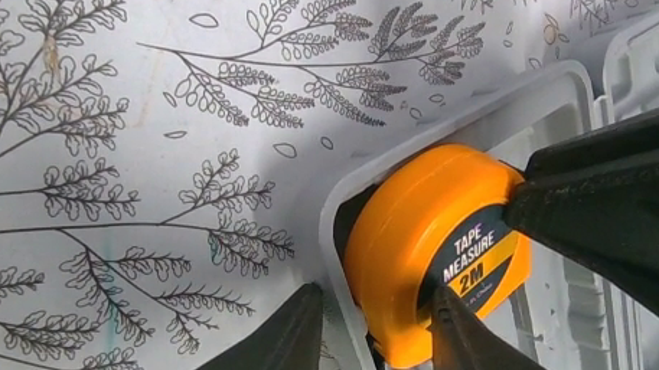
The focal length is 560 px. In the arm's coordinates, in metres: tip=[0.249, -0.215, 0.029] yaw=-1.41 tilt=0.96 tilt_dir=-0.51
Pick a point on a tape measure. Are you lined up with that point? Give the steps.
Tape measure: pixel (431, 228)
Going straight down, the gripper lands at: (374, 297)
Error right in the picture ≈ 0.003 m
Error up in the picture ≈ 0.021 m
Picture right, in the arm's axes = (cos(yaw), sin(yaw)) = (cos(-1.41), sin(-1.41)) = (0.160, -0.987)
Picture up, in the arm's axes = (-sin(yaw), cos(yaw)) = (0.987, 0.160)
Move = error right * picture right + error up * picture up = 0.003 * (0.160, -0.987) + 0.021 * (0.987, 0.160) = (0.021, 0.000) m
New position = tip + move = (0.249, -0.215) + (0.021, 0.000) = (0.270, -0.215) m
Distance to move = sqrt(0.021^2 + 0.000^2) = 0.021 m
Lined up (within 0.02 m)? 0.021 >= 0.02, so no
